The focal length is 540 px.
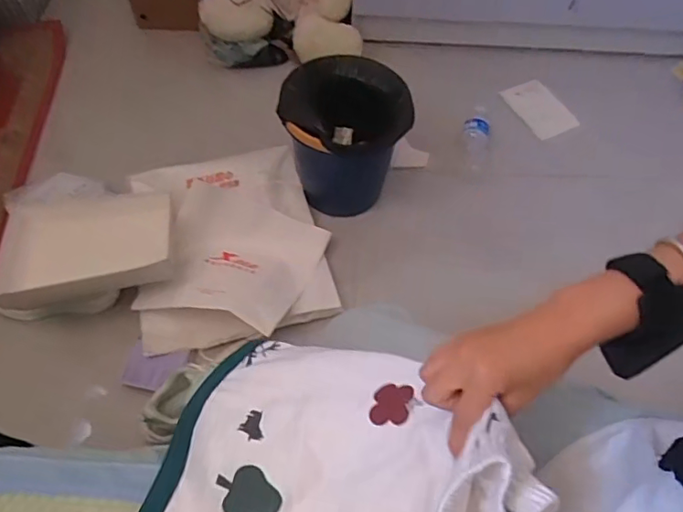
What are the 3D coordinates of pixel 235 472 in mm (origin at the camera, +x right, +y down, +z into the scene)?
(-84, 172, 432)

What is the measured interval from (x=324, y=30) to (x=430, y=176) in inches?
23.86

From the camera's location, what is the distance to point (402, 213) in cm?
133.9

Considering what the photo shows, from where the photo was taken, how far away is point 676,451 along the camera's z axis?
0.889 feet

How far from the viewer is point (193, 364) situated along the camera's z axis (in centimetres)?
99.3

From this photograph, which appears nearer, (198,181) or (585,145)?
(198,181)

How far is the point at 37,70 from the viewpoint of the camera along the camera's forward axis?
1655 mm

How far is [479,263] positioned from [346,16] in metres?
0.839

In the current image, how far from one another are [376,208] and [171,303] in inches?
20.98

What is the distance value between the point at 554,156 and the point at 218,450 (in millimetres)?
1309

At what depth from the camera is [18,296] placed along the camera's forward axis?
1.009m

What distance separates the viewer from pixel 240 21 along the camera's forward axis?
1.632 meters

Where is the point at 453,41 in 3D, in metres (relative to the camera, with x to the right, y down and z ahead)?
(0.361, -0.687, 1.716)

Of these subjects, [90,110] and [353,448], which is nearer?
[353,448]

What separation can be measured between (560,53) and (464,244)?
78.1 centimetres

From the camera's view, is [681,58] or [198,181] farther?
[681,58]

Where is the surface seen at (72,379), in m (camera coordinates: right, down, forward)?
(-0.709, 0.327, 1.444)

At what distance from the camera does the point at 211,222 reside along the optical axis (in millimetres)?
1190

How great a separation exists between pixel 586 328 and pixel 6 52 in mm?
1792

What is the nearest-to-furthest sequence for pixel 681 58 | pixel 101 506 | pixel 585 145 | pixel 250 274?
pixel 101 506
pixel 250 274
pixel 585 145
pixel 681 58

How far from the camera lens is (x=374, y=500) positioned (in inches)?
15.72

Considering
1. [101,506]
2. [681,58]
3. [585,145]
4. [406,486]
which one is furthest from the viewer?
[681,58]

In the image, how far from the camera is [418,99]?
1835mm
